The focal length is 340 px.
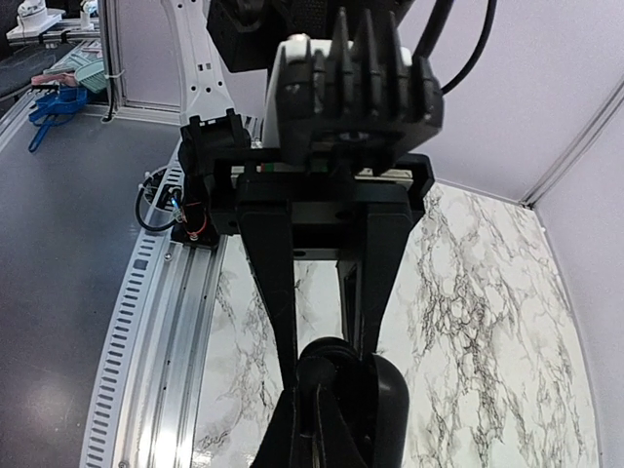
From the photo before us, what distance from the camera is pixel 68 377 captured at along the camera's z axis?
305 mm

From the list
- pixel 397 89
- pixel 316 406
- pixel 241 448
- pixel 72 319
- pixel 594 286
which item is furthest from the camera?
pixel 594 286

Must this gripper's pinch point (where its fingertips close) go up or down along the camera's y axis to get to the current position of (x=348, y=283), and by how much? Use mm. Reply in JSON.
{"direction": "up", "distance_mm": 29}

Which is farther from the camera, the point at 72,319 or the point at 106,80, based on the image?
the point at 106,80

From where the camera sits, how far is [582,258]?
0.574m

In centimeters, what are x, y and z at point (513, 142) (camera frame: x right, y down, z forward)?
(47.2, -20.0, 63.8)

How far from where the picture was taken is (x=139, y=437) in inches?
11.51

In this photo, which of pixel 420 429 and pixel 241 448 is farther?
pixel 420 429

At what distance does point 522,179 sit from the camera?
722mm

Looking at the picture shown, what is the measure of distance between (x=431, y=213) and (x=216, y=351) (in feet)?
1.475

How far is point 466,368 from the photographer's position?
0.430 metres

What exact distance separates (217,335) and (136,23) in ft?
1.755

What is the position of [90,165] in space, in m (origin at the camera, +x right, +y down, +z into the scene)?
(-0.365, -0.114, 0.488)

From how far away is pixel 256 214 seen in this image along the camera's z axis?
0.415ft

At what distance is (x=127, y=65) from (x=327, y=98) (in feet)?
2.138

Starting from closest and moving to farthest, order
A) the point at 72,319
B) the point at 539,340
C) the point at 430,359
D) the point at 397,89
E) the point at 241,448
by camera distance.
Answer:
1. the point at 397,89
2. the point at 241,448
3. the point at 72,319
4. the point at 430,359
5. the point at 539,340

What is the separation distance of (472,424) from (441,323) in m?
0.163

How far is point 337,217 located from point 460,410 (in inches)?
16.19

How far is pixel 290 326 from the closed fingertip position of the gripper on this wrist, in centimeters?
3.5

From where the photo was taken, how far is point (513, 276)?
56.2 centimetres

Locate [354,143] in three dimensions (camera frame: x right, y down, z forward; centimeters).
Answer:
(1.4, -2.4, 8.7)

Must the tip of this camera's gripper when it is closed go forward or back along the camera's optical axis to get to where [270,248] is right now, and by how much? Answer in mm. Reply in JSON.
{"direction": "forward", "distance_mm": 35}

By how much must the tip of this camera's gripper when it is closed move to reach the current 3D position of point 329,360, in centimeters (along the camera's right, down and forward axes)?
(0.8, -0.7, 1.7)

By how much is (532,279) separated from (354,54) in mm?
699

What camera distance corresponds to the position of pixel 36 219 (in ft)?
1.332

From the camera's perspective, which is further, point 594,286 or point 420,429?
point 594,286

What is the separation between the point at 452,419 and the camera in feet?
1.244
